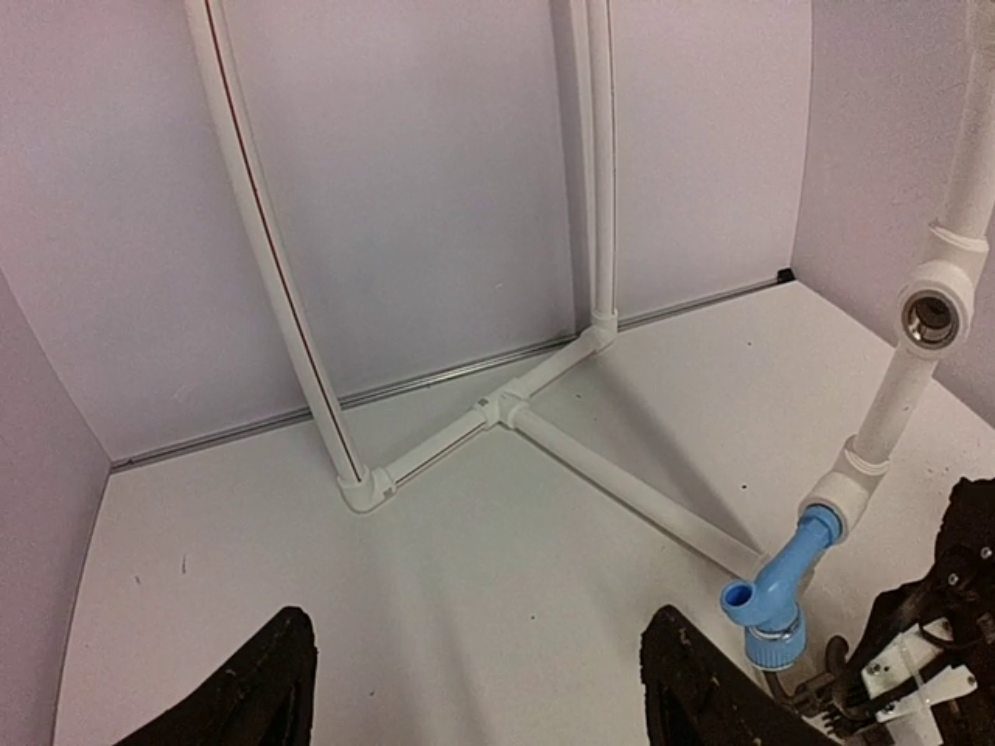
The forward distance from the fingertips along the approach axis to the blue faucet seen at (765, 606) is 0.09 m.
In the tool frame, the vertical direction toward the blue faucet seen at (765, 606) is down.
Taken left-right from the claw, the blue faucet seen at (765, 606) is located 0.14 m right.
